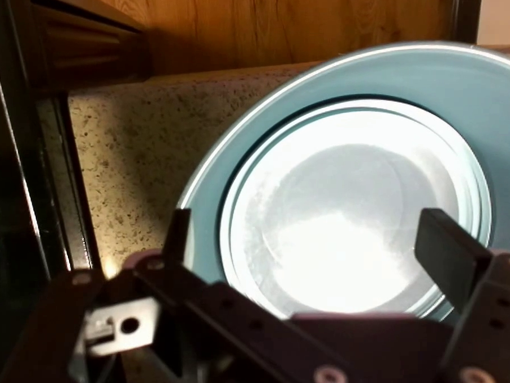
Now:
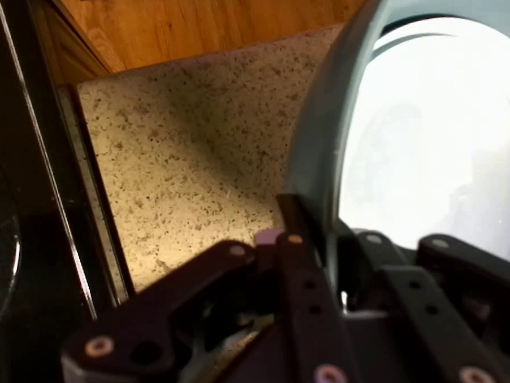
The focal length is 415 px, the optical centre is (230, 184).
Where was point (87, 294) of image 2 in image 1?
hidden
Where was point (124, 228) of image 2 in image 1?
[102, 240]
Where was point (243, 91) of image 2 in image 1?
hidden
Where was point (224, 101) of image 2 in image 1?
[217, 133]
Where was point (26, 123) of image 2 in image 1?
[8, 151]
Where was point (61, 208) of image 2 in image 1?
[37, 233]
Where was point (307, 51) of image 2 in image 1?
hidden
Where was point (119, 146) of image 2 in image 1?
[105, 164]
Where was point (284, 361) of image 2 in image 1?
on the gripper
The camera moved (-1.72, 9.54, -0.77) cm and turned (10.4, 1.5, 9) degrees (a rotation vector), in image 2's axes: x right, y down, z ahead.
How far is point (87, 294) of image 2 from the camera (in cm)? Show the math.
Same point in image 1: hidden, so can't triangulate
Estimated depth ≈ 30.7 cm
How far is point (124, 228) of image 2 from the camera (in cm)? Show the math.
Same point in image 1: (102, 240)
Lens distortion: small
Corrected for the turn = (102, 240) rotated by (-10.4, -1.5, -9) degrees = (101, 342)
Disparity in y = 342 − 228 = 114 px
Pixels from centre = 342 − 184 = 158 px
Depth = (focal length × move down − pixels from centre × move ahead) / disparity = (415 × 9.54 − 158 × (-0.77)) / 114 = (3959.1 − (-121.66)) / 114 = 4080.76 / 114 = 35.8 cm
